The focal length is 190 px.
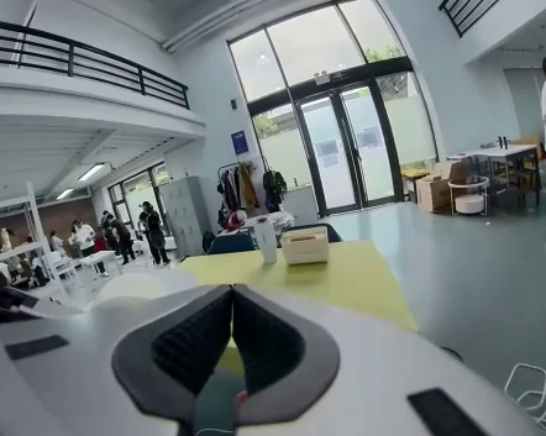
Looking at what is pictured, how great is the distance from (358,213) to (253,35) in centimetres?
445.8

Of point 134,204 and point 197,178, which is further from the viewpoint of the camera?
point 134,204

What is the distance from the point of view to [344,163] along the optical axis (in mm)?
3566

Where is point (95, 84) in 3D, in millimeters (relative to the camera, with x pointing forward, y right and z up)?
(1300, -2111, 1630)

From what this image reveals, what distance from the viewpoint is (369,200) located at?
3639 mm

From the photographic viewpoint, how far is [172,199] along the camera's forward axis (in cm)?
376.9

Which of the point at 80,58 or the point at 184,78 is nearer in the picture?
the point at 80,58

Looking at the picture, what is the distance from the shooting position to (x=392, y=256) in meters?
1.98

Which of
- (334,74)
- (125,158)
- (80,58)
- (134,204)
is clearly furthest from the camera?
(134,204)

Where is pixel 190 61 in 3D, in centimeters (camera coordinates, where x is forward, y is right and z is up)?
(320.8, -177.8, 368.2)

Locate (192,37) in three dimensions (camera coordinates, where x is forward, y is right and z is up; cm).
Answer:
(272.8, -157.7, 392.6)

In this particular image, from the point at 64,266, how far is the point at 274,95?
6915 mm

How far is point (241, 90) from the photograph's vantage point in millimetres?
3354

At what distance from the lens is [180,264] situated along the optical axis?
1.15m

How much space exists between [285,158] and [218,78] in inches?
91.44

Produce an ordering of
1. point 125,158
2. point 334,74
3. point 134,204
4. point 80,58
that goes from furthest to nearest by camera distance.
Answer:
point 134,204
point 125,158
point 334,74
point 80,58

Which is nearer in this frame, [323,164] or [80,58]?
[80,58]

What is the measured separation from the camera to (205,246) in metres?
3.16

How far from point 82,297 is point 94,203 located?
13.950ft

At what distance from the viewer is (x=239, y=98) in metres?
3.34

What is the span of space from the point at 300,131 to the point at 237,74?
6.129 ft

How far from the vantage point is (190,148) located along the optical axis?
150.26 inches

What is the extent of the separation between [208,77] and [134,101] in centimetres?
212.6
